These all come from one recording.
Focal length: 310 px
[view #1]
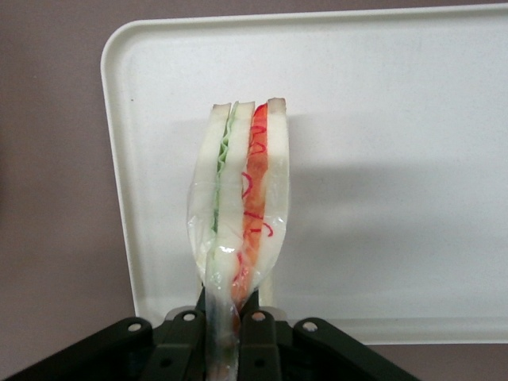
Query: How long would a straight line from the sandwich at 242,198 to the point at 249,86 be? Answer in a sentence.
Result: The sandwich at 242,198 and the point at 249,86 are 11.7 cm apart.
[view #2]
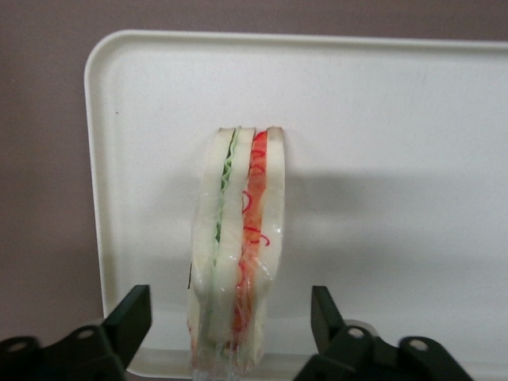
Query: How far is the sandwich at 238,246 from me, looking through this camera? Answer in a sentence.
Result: From the lens, the sandwich at 238,246 is about 16.0 cm away.
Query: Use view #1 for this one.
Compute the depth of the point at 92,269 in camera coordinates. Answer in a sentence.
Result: The distance from the camera to the point at 92,269 is 27.5 cm.
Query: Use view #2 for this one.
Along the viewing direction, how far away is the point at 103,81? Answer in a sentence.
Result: The camera depth at the point at 103,81 is 21.4 cm.
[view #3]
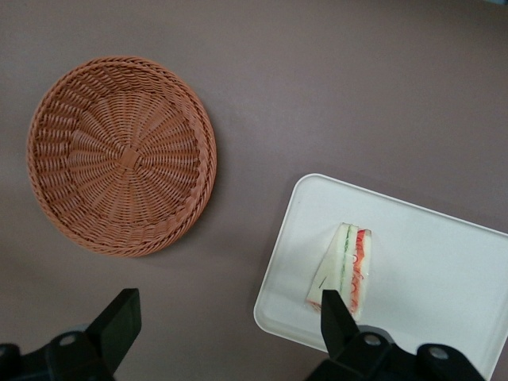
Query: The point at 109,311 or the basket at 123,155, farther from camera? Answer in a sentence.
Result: Of the point at 109,311 and the basket at 123,155, the camera is farther from the basket at 123,155.
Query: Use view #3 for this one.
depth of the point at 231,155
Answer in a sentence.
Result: The z-distance from the camera to the point at 231,155 is 48.9 cm.
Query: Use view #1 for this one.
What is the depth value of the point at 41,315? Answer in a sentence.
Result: From where the picture was taken, the point at 41,315 is about 28.8 cm away.
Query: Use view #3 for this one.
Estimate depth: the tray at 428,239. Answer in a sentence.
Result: Looking through the camera, the tray at 428,239 is about 47.2 cm away.
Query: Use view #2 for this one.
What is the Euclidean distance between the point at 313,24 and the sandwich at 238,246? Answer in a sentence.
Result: The real-world distance between the point at 313,24 and the sandwich at 238,246 is approximately 15.7 cm.
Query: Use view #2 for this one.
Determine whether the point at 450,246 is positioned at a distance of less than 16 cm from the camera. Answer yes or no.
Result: no
